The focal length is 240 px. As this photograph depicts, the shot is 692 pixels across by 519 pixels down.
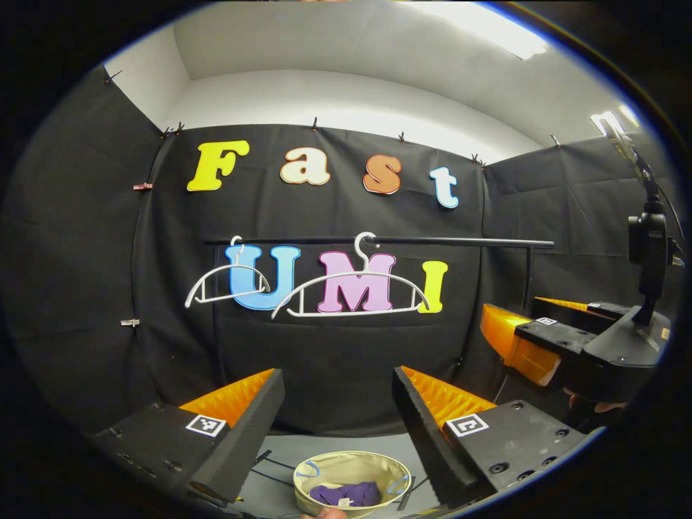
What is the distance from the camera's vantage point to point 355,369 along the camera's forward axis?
95.5cm

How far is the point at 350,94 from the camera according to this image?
1151mm

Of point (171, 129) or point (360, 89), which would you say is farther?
point (360, 89)

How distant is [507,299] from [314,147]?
1.265 metres

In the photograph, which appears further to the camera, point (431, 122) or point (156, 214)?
point (431, 122)

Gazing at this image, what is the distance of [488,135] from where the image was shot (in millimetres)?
1328

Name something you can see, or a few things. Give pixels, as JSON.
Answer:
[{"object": "small hanger", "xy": [226, 281]}, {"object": "purple clothes", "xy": [349, 494]}, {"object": "black rail", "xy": [454, 243]}, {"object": "grey floor", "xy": [281, 455]}, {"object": "big hanger", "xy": [349, 288]}, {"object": "laundry hamper", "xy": [310, 489]}]

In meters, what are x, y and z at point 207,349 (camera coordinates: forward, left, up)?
(0.842, 0.633, -0.466)

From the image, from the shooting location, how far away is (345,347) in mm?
946

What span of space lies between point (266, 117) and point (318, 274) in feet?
3.182

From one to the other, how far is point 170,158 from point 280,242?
889 millimetres

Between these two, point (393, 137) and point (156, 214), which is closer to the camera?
point (156, 214)

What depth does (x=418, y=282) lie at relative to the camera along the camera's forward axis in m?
1.013

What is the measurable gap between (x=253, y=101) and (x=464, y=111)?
158.9cm

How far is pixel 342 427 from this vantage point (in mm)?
950

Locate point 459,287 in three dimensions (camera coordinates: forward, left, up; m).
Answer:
(1.071, -0.582, -0.163)

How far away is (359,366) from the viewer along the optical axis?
960 millimetres

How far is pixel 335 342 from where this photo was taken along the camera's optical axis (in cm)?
93.8
